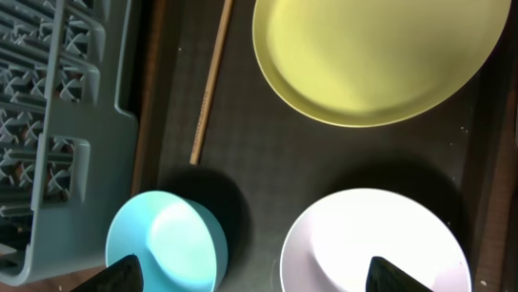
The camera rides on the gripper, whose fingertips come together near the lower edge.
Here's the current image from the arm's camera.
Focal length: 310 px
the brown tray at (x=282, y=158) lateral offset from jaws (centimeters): 2.7 to the right
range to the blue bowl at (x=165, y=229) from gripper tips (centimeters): 23.9
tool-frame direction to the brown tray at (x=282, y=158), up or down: down
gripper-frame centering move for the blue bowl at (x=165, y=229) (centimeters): 8.9 to the left, 11.5 down
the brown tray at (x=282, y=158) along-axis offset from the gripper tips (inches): 7.3
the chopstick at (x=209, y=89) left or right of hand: left
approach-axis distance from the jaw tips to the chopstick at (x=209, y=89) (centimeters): 23.8
